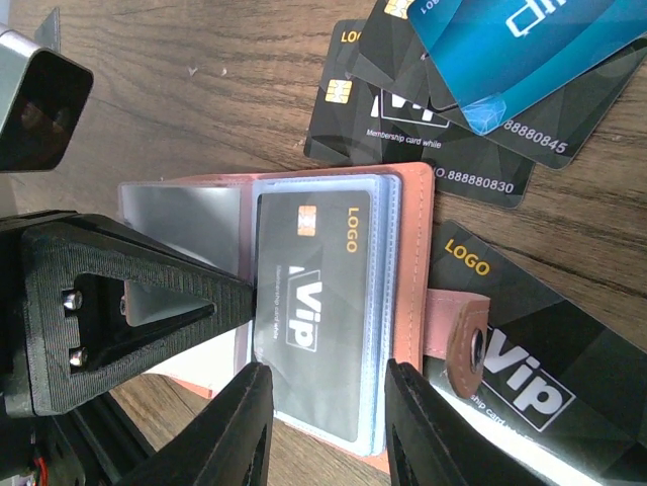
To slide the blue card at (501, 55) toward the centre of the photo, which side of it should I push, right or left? right
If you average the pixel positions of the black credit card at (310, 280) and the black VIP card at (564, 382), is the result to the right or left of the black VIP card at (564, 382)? left
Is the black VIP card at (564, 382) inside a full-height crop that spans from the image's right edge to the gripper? yes
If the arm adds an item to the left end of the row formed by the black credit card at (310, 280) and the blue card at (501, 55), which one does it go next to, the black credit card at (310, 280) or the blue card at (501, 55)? the black credit card
